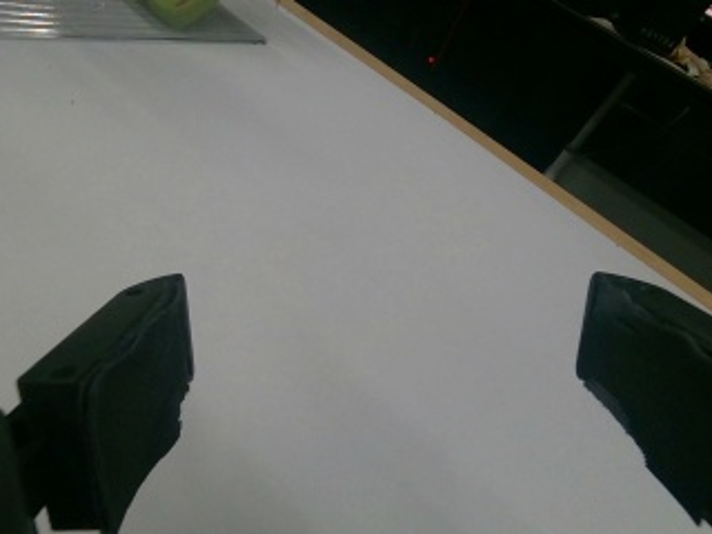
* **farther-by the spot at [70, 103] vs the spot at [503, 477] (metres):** 0.058
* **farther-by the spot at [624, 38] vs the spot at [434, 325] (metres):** 0.830
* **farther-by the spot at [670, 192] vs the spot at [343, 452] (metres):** 1.348
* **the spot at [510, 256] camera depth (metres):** 0.321
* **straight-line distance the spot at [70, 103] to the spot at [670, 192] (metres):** 1.706
